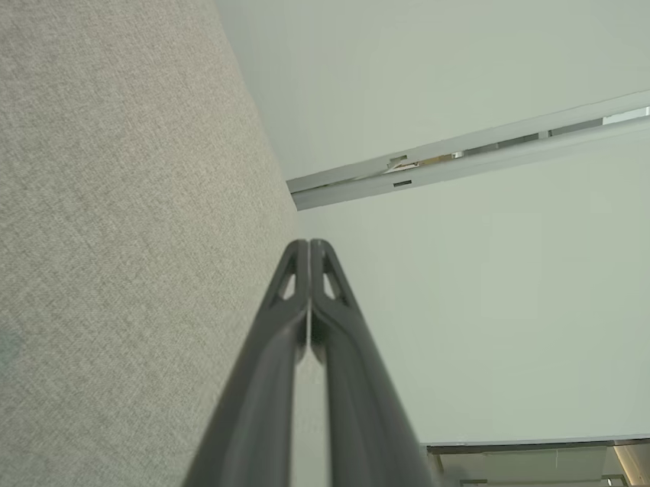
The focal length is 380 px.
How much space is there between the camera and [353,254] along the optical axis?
0.852 metres

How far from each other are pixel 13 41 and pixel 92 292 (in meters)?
0.115

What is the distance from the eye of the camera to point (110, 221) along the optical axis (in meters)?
0.178

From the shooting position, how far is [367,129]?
688 mm

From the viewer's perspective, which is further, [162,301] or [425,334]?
[425,334]

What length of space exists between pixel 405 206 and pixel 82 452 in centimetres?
69.9

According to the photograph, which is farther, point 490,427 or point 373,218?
point 490,427

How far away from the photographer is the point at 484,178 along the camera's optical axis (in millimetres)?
716

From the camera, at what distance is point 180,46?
0.884 ft

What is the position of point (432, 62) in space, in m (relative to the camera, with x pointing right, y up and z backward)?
(0.179, 0.300, -0.612)

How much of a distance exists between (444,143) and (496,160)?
0.331ft

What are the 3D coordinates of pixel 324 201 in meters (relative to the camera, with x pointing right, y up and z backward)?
(0.001, 0.090, -0.787)

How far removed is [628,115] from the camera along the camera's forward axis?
620 mm

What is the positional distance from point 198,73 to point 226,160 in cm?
7.3

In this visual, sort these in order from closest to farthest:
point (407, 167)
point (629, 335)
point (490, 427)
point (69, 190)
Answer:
point (69, 190) < point (407, 167) < point (629, 335) < point (490, 427)

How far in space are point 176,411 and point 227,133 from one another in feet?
0.729

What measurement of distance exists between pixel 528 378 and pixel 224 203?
3.280 ft

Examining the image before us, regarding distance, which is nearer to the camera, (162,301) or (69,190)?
(69,190)

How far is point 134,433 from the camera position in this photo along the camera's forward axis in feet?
0.570

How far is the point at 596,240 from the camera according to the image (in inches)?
29.53

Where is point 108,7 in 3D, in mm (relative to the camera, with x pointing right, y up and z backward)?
(-127, 139, -200)

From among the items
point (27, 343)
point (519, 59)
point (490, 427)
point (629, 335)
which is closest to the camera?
point (27, 343)

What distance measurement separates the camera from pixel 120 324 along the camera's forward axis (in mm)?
175
